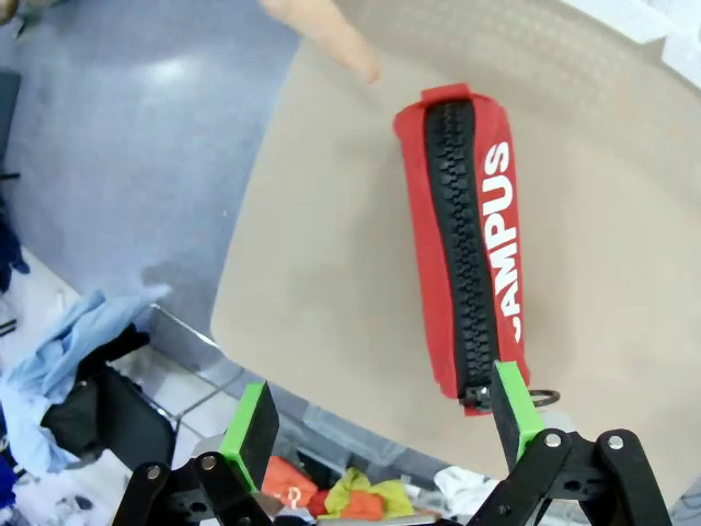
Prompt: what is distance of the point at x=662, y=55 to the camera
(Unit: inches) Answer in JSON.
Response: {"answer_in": 8.8}

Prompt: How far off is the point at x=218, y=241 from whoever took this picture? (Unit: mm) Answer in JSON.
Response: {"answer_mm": 1401}

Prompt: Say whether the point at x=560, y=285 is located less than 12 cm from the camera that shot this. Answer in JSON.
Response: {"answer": false}

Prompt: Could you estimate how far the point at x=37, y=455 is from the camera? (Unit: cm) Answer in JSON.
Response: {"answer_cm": 101.5}

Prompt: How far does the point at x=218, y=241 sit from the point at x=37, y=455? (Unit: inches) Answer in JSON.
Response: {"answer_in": 43.7}

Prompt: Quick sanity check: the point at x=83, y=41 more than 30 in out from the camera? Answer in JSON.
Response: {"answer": true}

